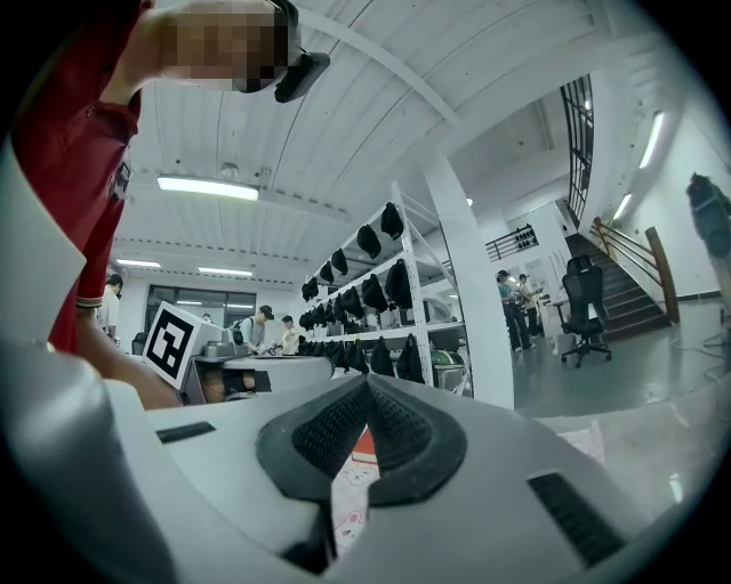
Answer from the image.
Tell me which of the spot at pixel x=274, y=264 and the spot at pixel x=281, y=282 sits nearer to the lens.
(1) the spot at pixel x=281, y=282
(2) the spot at pixel x=274, y=264
(2) the spot at pixel x=274, y=264
whats closer to the camera the spot at pixel x=395, y=136 or the spot at pixel x=209, y=242
(1) the spot at pixel x=209, y=242
(2) the spot at pixel x=395, y=136
(2) the spot at pixel x=395, y=136
Could you check if the spot at pixel x=308, y=178 is closer to the camera than 100 centimetres?
(1) Yes
(2) No
(2) No
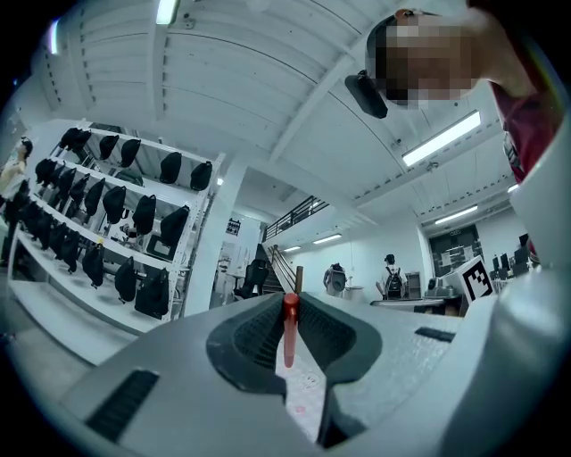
Tell me which of the spot at pixel x=310, y=126 and the spot at pixel x=318, y=252 sits nearer to the lens.
(1) the spot at pixel x=318, y=252
(2) the spot at pixel x=310, y=126
(2) the spot at pixel x=310, y=126
whats closer to the camera the spot at pixel x=358, y=267 or the spot at pixel x=349, y=201
(1) the spot at pixel x=349, y=201
(2) the spot at pixel x=358, y=267
(1) the spot at pixel x=349, y=201
Could you check if the spot at pixel x=356, y=295 is closer to the camera than 100 centimetres?
(1) No
(2) Yes
(1) No
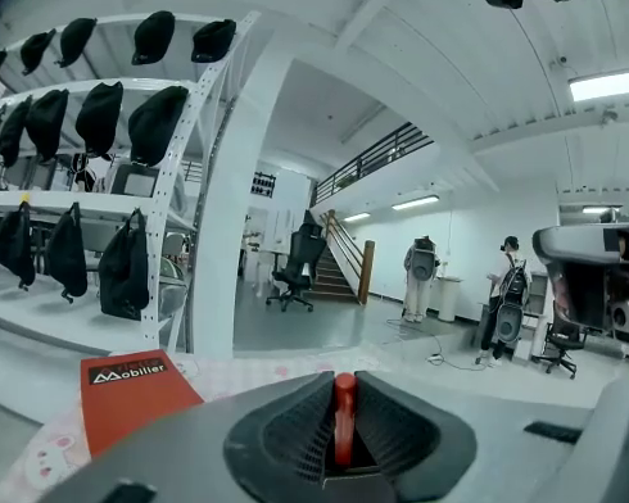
Tell me which of the spot at pixel x=455, y=273 and the spot at pixel x=335, y=250 sits nearer to the lens.
(1) the spot at pixel x=455, y=273
(2) the spot at pixel x=335, y=250
(1) the spot at pixel x=455, y=273
whats closer to the camera the spot at pixel x=479, y=291 or the spot at pixel x=493, y=168
(1) the spot at pixel x=479, y=291
(2) the spot at pixel x=493, y=168
(2) the spot at pixel x=493, y=168
Could you check if the spot at pixel x=240, y=158 is closer to the camera than 40 centimetres?
(1) Yes
(2) No
(2) No
